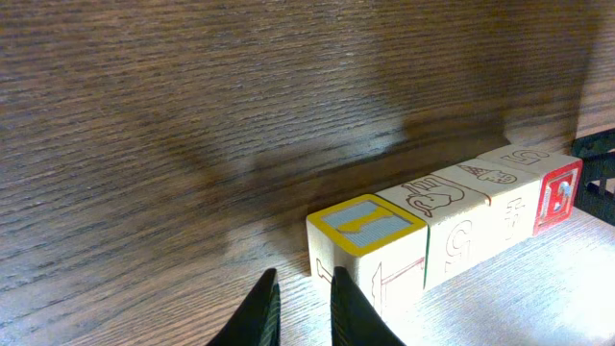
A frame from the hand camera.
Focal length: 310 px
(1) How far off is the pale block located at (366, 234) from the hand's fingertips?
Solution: It's 1 inch.
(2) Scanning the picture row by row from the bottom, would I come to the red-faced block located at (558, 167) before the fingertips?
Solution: No.
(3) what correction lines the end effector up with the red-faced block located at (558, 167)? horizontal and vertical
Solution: 4 inches right and 1 inch up, then it's aligned.
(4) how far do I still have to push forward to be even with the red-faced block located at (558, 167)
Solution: 2 inches along the approach axis.
